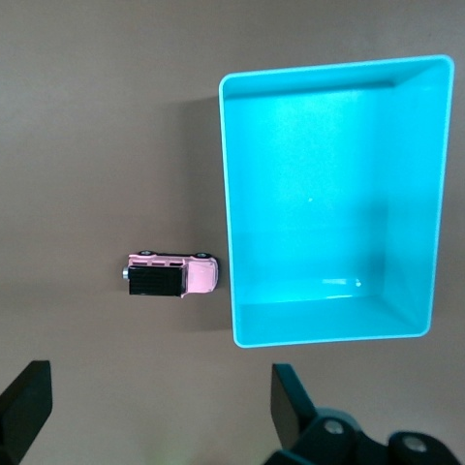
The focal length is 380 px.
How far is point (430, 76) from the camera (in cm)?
39.5
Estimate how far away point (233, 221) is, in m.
0.529
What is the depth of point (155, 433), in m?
0.628
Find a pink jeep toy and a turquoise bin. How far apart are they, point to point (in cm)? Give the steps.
Pink jeep toy: at (153, 273), depth ≈ 50.0 cm
Turquoise bin: at (334, 147), depth ≈ 49.7 cm
Offset across the image ≈ 29.3 cm
Depth offset = 50.0 - 49.7 = 0.3 cm
Total distance = √(offset across the image² + depth offset²) = √(29.3² + 0.3²) = 29.3 cm
